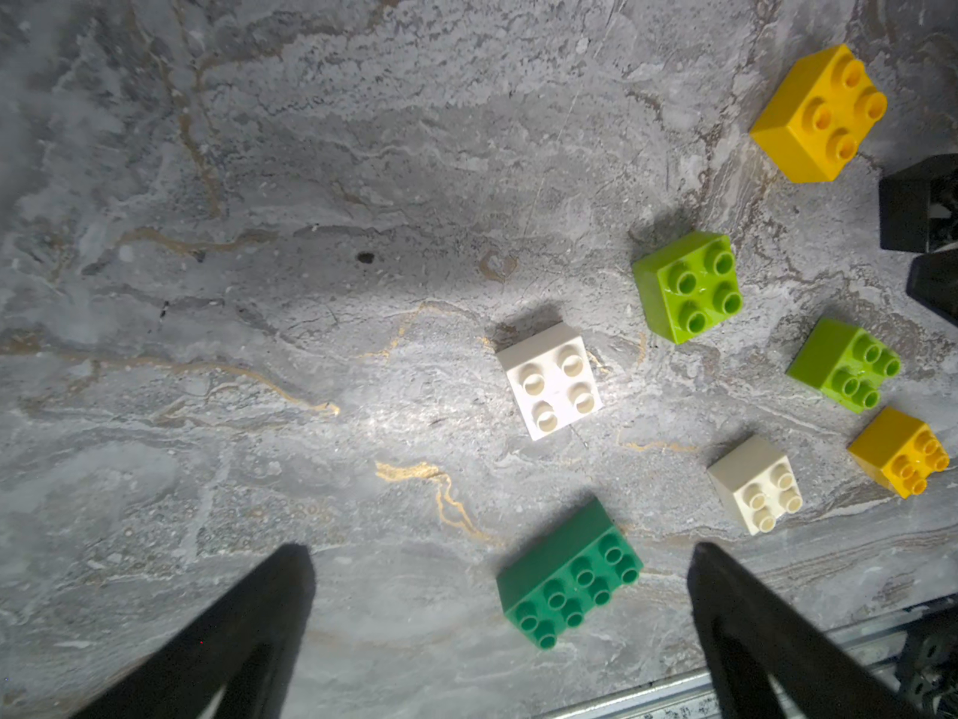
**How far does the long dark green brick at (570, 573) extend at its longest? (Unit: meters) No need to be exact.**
Best guess, 0.06 m.

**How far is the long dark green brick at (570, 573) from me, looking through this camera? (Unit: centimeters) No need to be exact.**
19 cm, roughly.

